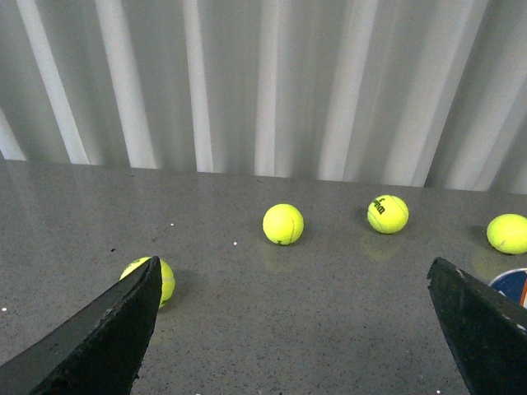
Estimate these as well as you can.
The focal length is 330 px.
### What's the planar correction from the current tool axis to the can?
0.250 m right, 0.171 m down

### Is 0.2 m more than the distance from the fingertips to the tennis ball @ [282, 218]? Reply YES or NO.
NO

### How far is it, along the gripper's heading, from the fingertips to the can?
0.174 m

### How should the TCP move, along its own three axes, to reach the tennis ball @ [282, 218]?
0.023 m right, 0.214 m down, 0.363 m forward

